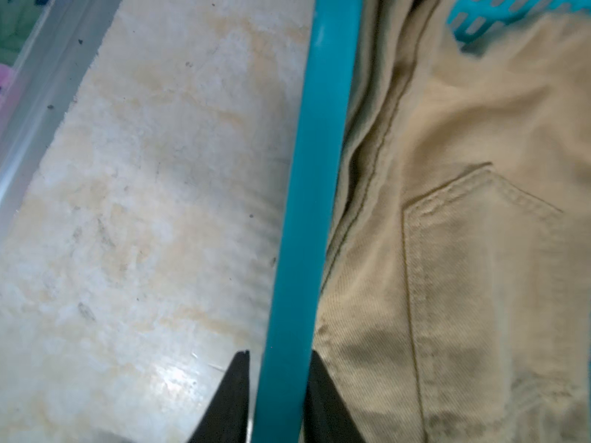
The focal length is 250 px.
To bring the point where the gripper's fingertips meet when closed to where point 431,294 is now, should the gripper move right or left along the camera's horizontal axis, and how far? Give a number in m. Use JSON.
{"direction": "right", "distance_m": 0.086}

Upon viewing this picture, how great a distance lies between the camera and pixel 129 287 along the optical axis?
0.16 meters

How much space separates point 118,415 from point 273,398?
0.540 feet

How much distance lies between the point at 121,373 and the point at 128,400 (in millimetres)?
18

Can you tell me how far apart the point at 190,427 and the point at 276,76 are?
0.775ft

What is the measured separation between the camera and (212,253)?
0.17 meters

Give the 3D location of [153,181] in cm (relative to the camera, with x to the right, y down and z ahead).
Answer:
(-9.7, -2.6, 16.3)

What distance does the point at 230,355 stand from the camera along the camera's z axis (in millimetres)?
170

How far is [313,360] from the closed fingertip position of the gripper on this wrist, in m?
0.02

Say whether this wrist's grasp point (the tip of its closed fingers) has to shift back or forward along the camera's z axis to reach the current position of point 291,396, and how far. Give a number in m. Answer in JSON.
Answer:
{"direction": "back", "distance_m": 0.027}

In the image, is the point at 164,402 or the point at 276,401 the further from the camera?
the point at 164,402

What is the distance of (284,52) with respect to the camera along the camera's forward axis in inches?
6.91

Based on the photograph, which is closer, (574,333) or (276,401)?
(276,401)

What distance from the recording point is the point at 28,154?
0.16 m

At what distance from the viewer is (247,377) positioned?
0.264 feet

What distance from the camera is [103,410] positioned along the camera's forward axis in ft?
0.52

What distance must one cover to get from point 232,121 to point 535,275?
0.729ft

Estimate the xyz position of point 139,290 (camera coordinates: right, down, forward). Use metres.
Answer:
(-0.106, 0.044, 0.161)

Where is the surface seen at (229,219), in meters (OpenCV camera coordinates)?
(-0.046, -0.001, 0.170)

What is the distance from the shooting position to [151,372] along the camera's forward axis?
162mm

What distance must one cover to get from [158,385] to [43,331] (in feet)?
0.27

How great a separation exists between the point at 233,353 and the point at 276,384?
4.63 inches

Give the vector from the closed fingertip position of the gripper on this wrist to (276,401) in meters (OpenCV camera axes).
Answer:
(0.000, -0.004, -0.027)

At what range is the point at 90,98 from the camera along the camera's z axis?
158mm
